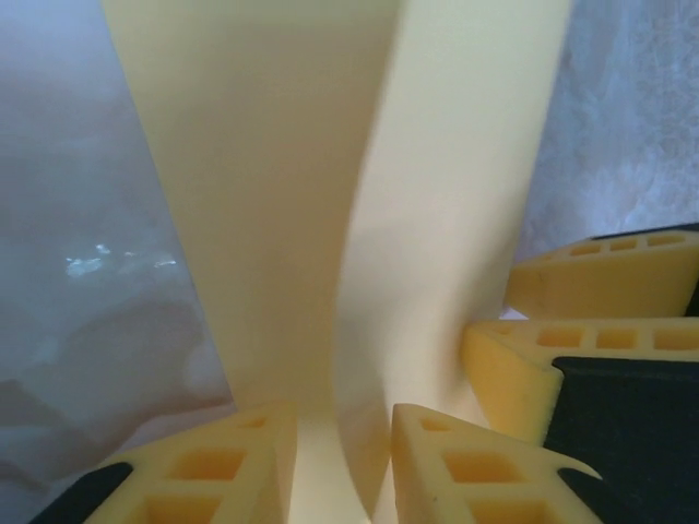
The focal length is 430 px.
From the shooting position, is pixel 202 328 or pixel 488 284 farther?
pixel 488 284

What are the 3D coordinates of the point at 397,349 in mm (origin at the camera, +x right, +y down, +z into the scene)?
(15, 24, 122)

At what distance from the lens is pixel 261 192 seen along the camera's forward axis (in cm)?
9.5

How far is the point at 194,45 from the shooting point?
84mm

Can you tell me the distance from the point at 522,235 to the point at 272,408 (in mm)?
131

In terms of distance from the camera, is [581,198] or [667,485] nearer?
[667,485]

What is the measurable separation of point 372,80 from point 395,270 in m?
0.052

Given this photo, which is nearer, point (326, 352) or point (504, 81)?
point (326, 352)

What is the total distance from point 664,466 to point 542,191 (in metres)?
0.135

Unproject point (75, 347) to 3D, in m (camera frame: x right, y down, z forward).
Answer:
(-0.046, 0.014, 0.074)

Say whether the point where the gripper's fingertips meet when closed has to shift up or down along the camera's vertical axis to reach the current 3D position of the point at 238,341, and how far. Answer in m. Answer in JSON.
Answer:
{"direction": "up", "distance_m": 0.018}

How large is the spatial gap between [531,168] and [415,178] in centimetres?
7.6

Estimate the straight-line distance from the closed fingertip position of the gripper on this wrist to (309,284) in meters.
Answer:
0.032

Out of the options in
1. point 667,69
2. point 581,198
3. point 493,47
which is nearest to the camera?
point 493,47

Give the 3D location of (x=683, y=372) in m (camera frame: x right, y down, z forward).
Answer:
(0.054, 0.017, 0.067)

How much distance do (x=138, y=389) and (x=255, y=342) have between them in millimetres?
25

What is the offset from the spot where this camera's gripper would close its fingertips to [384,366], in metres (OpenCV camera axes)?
(0.011, -0.006, 0.025)

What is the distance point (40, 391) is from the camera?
0.071m

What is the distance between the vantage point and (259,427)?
3.03 inches

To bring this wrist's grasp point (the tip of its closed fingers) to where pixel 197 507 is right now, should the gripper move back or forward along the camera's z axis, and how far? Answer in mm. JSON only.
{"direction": "back", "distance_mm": 35}

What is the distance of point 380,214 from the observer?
0.383 feet

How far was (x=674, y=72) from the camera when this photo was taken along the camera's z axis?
1.025ft

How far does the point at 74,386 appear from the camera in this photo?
74 mm

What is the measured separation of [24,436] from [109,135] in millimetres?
52

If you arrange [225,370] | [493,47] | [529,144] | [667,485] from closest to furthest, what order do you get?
[667,485]
[225,370]
[493,47]
[529,144]

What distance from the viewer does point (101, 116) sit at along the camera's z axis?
2.94 inches

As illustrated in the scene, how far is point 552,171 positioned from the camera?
189 mm
